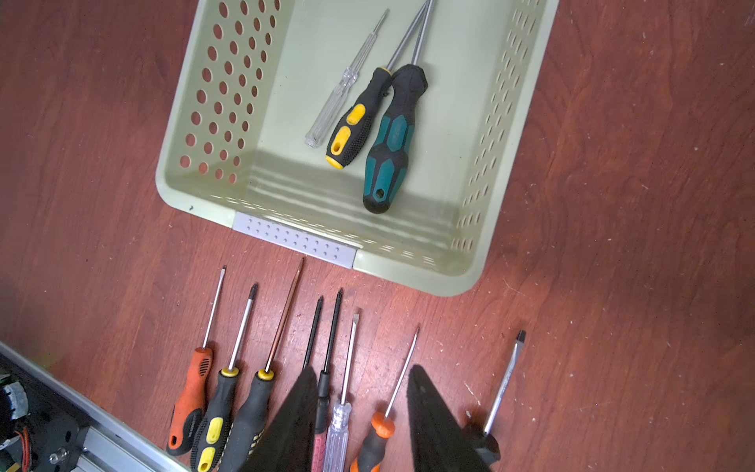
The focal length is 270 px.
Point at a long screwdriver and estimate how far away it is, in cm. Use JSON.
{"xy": [213, 428], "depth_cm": 22.8}
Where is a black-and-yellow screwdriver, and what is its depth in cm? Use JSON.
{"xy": [355, 123], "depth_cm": 21.3}
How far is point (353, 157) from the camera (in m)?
0.221
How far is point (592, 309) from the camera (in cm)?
19.7
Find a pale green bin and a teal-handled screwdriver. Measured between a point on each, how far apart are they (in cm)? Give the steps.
Pale green bin: at (242, 174), depth ≈ 24.5 cm
Teal-handled screwdriver: at (386, 166), depth ≈ 19.8 cm
Difference in the image plane ≈ 13.0 cm
Depth difference = 24.5 - 19.8 = 4.7 cm
Distance = √(difference in the image plane² + depth difference²) = √(13.0² + 4.7²) = 13.8 cm
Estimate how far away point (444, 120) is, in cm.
21.9
